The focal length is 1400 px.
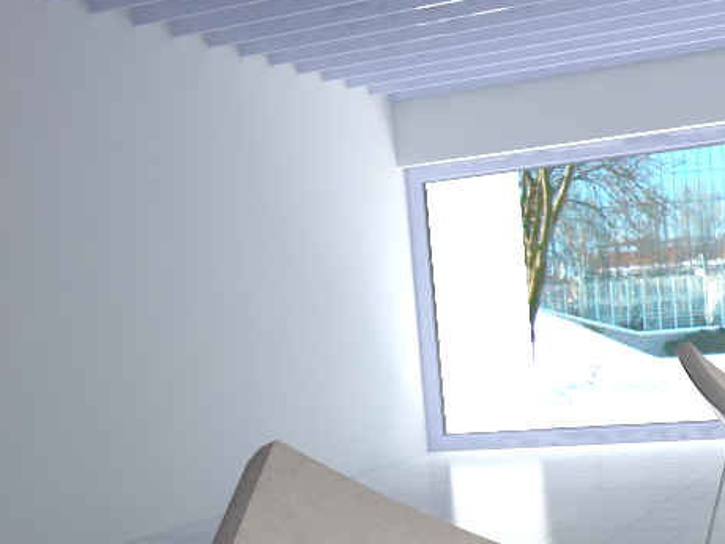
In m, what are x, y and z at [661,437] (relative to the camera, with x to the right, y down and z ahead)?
(1.96, 1.09, 9.13)

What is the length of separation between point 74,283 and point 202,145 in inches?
55.8

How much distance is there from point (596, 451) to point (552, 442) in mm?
662

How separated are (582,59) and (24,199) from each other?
13.6 ft

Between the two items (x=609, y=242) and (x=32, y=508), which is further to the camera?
(x=609, y=242)

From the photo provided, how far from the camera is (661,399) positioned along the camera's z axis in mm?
10774

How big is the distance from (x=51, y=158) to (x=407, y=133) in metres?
3.96

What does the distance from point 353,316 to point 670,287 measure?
120 inches

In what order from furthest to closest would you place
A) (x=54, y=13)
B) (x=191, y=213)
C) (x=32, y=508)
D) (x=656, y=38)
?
1. (x=656, y=38)
2. (x=191, y=213)
3. (x=54, y=13)
4. (x=32, y=508)

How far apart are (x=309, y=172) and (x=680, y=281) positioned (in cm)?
359

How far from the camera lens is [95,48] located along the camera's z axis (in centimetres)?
658

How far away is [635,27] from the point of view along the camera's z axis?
7997 mm

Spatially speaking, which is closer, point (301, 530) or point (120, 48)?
point (301, 530)

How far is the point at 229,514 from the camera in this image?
1.35 m

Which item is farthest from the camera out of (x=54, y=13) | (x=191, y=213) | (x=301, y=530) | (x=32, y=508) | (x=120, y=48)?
(x=191, y=213)

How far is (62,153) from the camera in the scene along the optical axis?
6260 mm

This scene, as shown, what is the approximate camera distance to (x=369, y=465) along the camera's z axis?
29.1ft

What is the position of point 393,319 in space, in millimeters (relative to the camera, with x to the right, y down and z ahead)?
(208, 322, 9453)

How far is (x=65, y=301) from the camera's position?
20.2 feet

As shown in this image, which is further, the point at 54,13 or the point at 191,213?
the point at 191,213

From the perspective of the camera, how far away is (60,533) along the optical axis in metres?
5.95

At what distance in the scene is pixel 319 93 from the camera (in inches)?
344

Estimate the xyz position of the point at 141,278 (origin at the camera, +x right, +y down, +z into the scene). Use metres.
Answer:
(-1.07, 0.03, 6.73)
